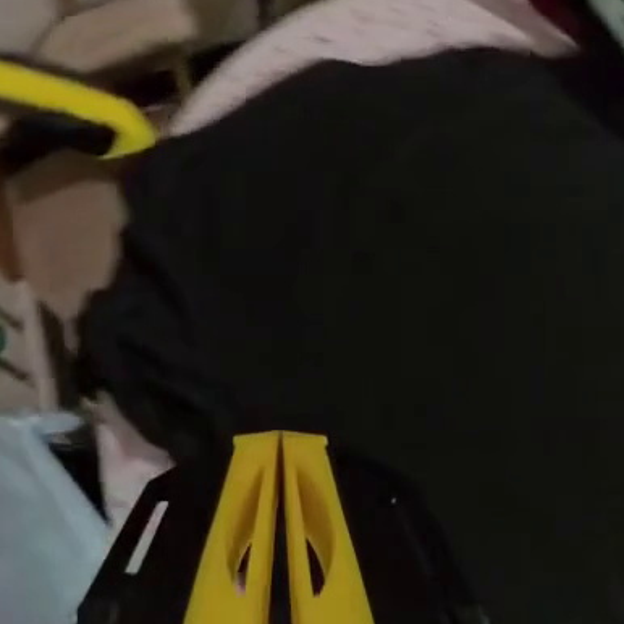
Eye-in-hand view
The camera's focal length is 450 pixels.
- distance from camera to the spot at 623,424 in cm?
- The spot at 623,424 is at a depth of 24.6 cm.
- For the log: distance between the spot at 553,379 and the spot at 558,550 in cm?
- distance from the spot at 553,379 to the spot at 558,550 is roughly 10.4 cm
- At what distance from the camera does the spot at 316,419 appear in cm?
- The camera is separated from the spot at 316,419 by 21.8 cm.
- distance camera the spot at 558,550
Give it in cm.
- In camera coordinates, the spot at 558,550 has a depth of 21.0 cm.
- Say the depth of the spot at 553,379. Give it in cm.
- From the viewpoint of this photo, the spot at 553,379 is 26.2 cm away.
